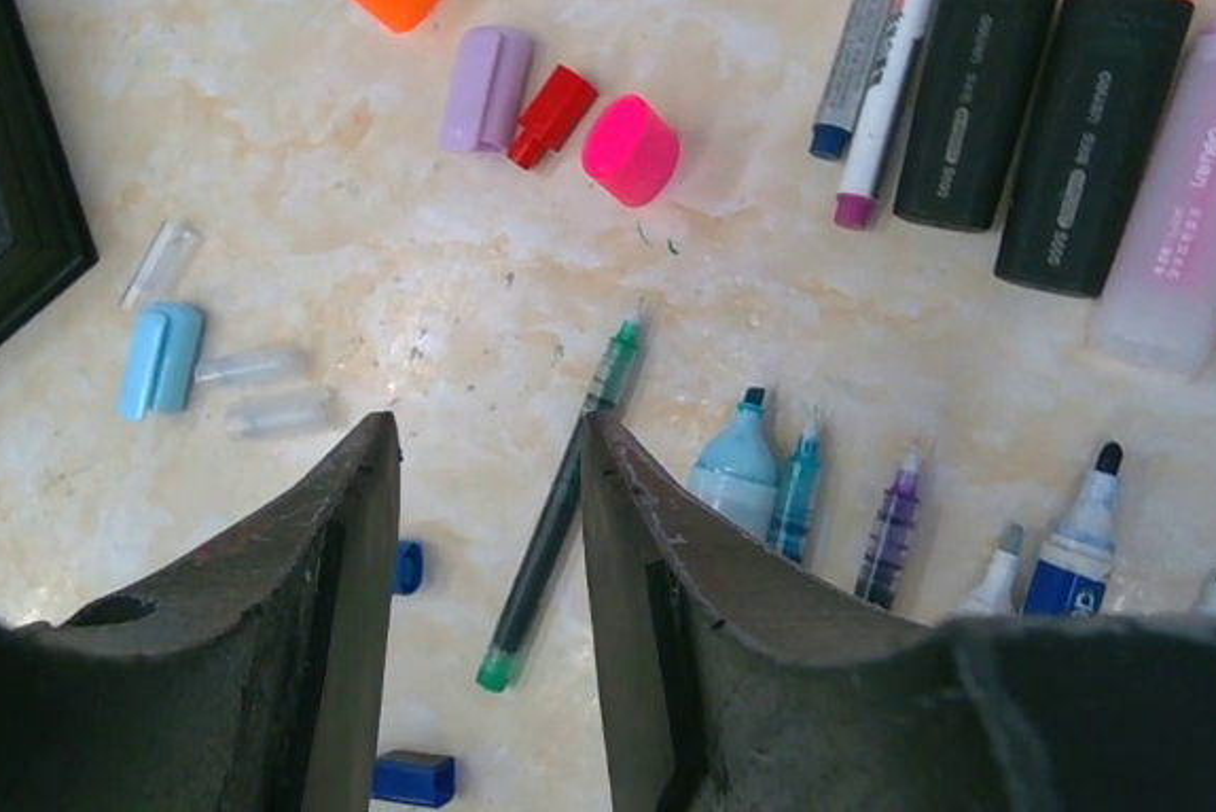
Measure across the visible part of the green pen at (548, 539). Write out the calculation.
Physical size ≈ 12.4 cm
Edges: (490, 690), (641, 301)
Size in pixels = sqrt((641 - 490)^2 + (690 - 301)^2) = 417 px
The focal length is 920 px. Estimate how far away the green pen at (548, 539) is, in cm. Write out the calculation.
Distance = focal length * physical size / size in pixels = 920 * 12.4 / 417 = 27.4 cm
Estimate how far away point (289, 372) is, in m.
0.33
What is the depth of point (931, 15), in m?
0.25
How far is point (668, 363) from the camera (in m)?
0.27
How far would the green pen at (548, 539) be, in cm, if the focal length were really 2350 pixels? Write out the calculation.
Distance = focal length * physical size / size in pixels = 2350 * 12.4 / 417 = 69.9 cm
